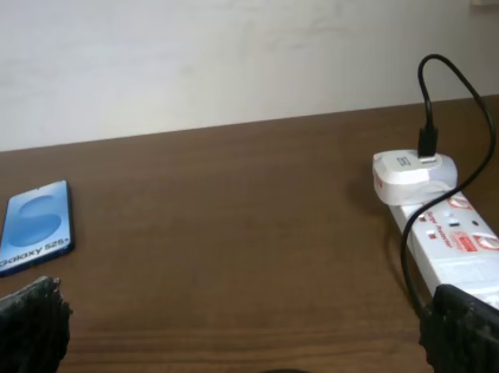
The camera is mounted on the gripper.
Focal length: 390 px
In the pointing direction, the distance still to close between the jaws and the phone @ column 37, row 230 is 276 millimeters.
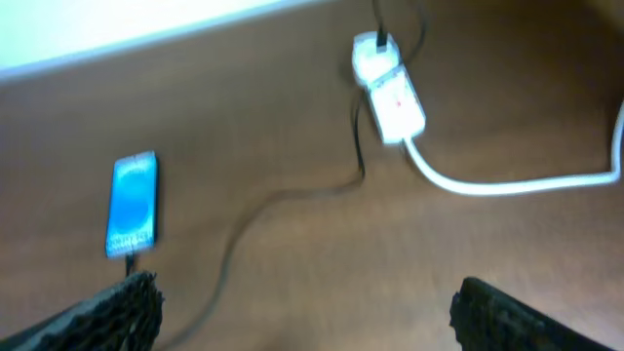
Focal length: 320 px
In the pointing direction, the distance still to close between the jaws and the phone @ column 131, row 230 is 307 millimeters.
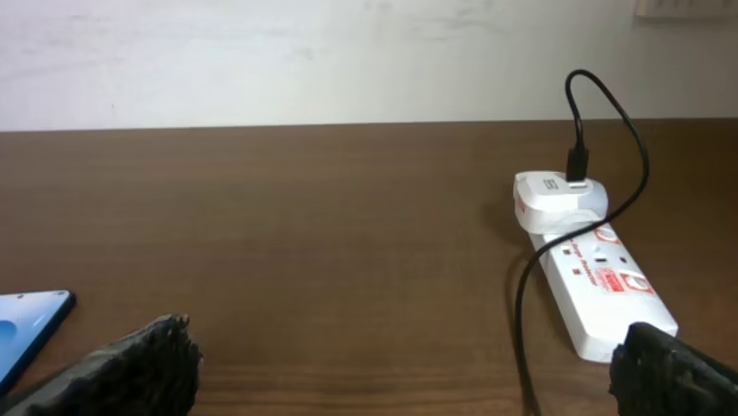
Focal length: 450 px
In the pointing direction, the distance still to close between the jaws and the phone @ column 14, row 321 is 164 millimeters.
